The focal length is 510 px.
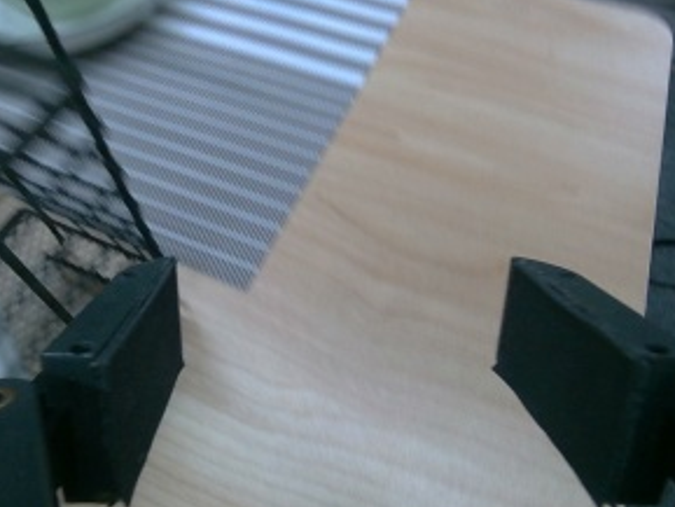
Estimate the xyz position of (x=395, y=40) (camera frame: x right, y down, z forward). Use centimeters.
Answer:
(3.7, -13.8, 33.4)

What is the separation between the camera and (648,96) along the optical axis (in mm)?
318

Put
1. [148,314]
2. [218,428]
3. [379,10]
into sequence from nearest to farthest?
[148,314] < [218,428] < [379,10]

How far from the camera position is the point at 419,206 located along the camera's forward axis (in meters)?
0.26

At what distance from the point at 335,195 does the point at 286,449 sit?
12.8cm

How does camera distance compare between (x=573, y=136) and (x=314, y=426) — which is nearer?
(x=314, y=426)

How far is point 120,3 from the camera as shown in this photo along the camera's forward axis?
0.32 m

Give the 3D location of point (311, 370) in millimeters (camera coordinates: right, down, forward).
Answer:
(-11, 50, 215)

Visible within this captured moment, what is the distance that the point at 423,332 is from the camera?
0.747ft

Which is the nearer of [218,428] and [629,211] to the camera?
[218,428]

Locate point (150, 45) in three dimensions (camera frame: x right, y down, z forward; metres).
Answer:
(-0.121, -0.135, 0.320)

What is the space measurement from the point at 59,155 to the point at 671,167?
4.033 ft

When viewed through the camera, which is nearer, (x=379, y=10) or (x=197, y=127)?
(x=197, y=127)

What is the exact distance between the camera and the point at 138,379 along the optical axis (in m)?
0.08

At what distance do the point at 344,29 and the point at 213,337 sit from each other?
228 mm

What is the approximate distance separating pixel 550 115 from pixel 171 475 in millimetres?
274

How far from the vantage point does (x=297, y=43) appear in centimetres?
32.8

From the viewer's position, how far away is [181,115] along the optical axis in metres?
0.29

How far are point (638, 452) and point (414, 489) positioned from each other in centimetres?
13.7

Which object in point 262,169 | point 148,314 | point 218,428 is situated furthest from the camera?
point 262,169

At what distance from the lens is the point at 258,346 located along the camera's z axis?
0.718 ft

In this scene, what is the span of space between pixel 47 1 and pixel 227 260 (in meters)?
0.20

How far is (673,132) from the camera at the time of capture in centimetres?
118.7
